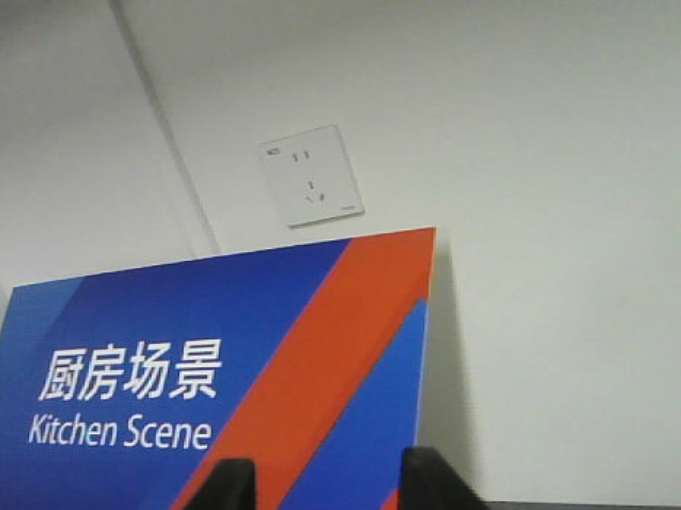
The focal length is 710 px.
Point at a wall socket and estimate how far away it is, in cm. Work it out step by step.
Pixel: (311, 175)
Endpoints: (296, 134), (324, 223)
Size in pixels = sqrt((324 - 296)^2 + (223 - 134)^2) = 93 px
True size ≈ 9.3 cm
Distance from the camera = focal length * true size / size in pixels = 710 * 9.3 / 93 = 71.0 cm
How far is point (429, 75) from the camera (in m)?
0.624
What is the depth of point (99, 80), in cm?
77.4
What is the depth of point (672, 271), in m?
0.590
